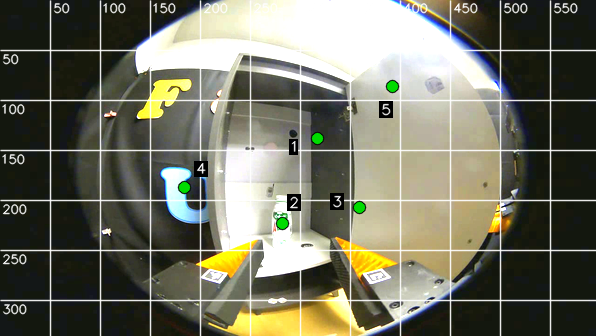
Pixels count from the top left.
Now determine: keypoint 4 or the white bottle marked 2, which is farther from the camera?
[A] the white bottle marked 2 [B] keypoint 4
[B] keypoint 4
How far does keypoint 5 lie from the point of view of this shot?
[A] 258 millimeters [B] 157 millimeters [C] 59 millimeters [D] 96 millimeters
[A] 258 millimeters
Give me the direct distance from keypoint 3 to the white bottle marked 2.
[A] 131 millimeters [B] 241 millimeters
[B] 241 millimeters
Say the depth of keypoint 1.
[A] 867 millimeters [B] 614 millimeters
[B] 614 millimeters
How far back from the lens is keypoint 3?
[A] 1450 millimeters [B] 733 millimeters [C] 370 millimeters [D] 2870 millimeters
[C] 370 millimeters
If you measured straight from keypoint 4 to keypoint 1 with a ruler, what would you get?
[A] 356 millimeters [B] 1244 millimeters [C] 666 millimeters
[C] 666 millimeters
